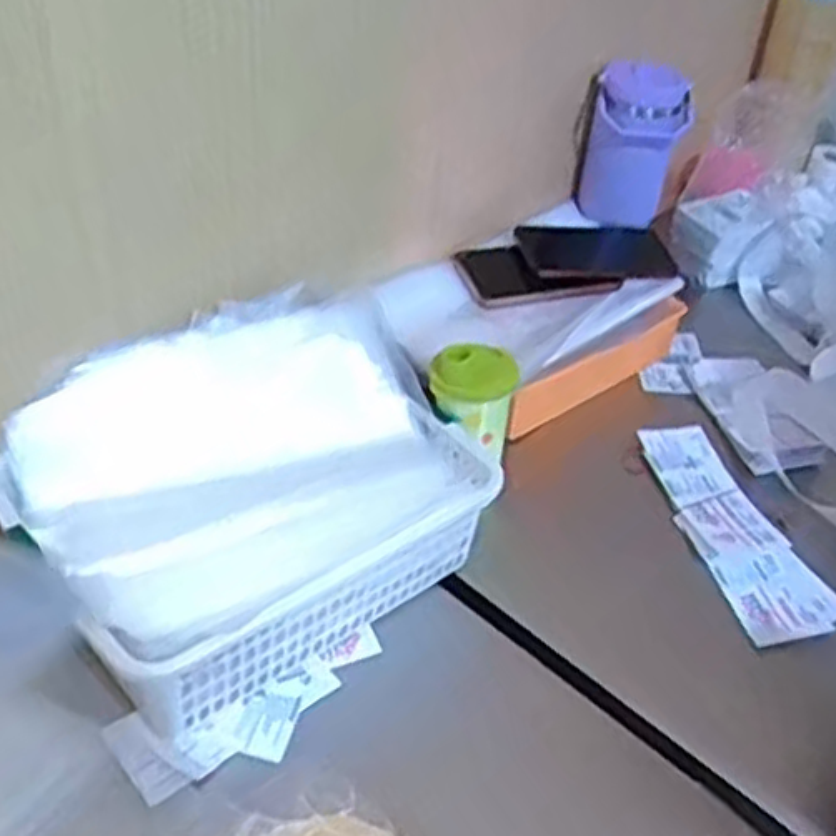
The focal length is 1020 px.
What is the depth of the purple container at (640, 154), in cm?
110.4
